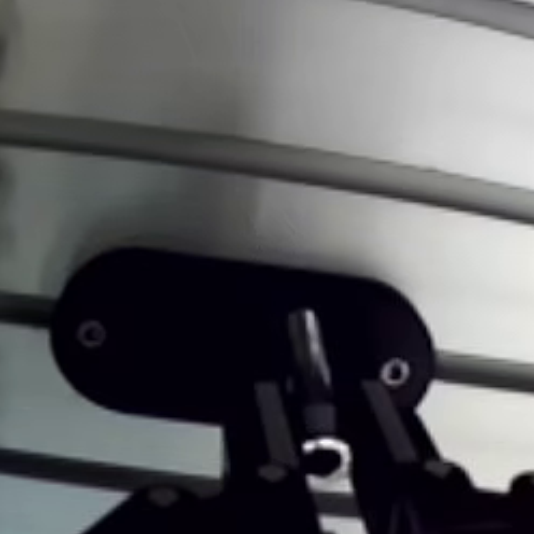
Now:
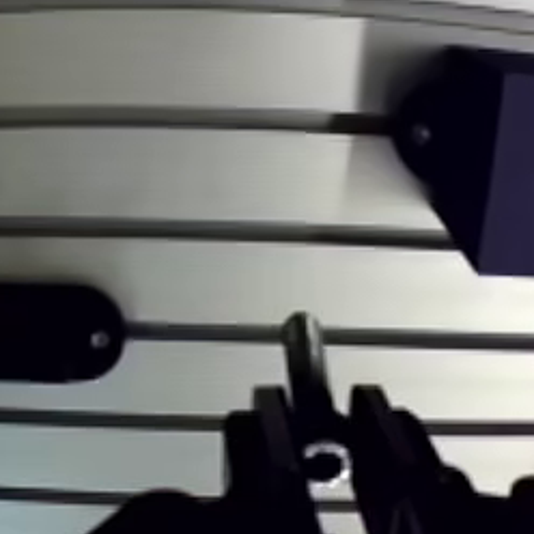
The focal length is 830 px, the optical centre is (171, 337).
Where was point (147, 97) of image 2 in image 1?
out of view
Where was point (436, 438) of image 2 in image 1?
out of view
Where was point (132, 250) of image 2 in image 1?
[464, 232]
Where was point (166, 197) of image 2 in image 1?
out of view
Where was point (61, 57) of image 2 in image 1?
out of view
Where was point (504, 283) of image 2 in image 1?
out of view
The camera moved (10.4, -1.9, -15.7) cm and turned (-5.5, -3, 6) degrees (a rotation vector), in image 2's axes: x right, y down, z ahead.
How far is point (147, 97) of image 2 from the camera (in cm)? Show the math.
In image 1: out of view, so can't triangulate
Estimated depth ≈ 33.0 cm
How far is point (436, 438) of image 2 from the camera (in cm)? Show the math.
In image 1: out of view, so can't triangulate
Estimated depth ≈ 40.4 cm
